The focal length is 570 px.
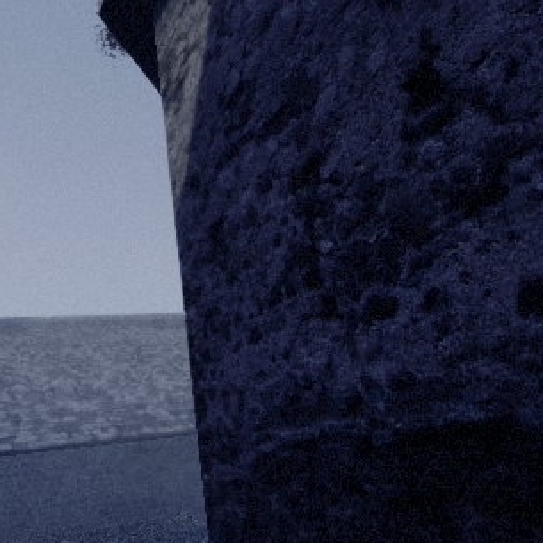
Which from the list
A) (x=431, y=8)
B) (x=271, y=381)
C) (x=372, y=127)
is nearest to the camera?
(x=431, y=8)

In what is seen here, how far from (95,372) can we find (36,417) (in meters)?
3.82

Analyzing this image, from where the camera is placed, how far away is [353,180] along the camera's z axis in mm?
3072

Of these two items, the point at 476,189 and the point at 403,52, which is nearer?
the point at 476,189

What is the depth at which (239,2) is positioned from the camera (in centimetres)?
414

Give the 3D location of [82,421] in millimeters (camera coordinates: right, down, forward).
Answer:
(-7668, 5866, 23071)

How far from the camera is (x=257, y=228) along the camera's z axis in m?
3.97

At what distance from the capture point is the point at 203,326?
4.76 metres

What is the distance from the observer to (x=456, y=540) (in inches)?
105

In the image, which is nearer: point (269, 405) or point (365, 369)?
point (365, 369)

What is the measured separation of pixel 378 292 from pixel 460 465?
0.79m

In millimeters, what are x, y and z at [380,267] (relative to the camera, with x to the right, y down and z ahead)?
(507, -40, 2927)

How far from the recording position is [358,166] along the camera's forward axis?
3030 mm

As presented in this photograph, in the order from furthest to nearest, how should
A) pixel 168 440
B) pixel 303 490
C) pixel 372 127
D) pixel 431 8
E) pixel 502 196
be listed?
1. pixel 168 440
2. pixel 303 490
3. pixel 372 127
4. pixel 431 8
5. pixel 502 196

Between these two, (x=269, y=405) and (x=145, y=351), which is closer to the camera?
(x=269, y=405)

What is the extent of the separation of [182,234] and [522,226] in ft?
11.0

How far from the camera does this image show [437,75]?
8.39 feet

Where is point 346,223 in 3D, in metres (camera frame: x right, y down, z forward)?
(0.38, -0.28, 3.14)

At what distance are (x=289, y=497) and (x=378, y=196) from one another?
192 cm

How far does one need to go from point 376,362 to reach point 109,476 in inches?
860

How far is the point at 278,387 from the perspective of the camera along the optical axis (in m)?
3.77

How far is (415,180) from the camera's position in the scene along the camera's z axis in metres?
2.70

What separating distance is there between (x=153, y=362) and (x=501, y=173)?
2687cm
